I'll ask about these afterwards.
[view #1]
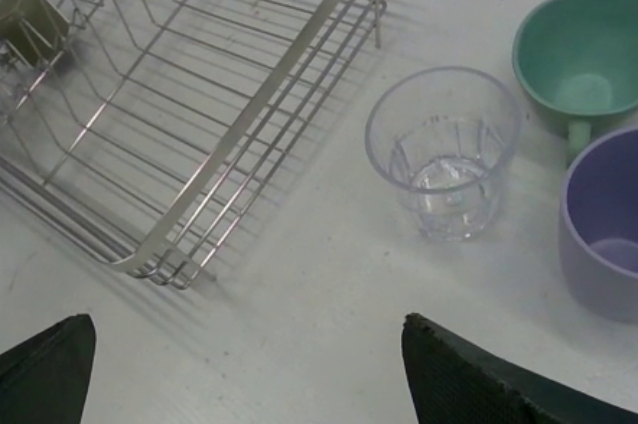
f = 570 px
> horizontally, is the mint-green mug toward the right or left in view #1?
Right.
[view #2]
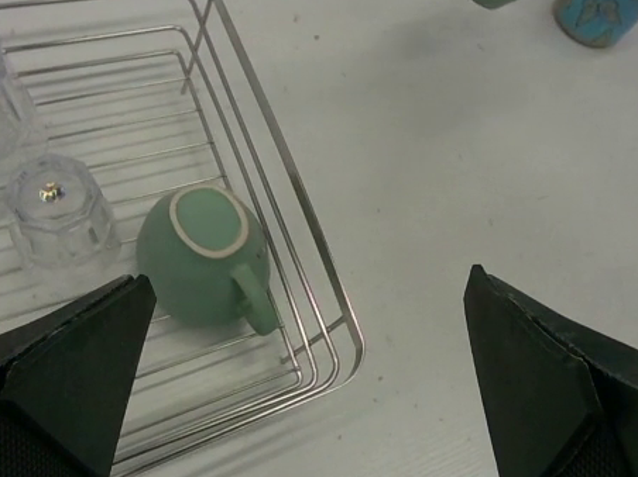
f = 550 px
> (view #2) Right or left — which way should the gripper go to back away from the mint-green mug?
Right.
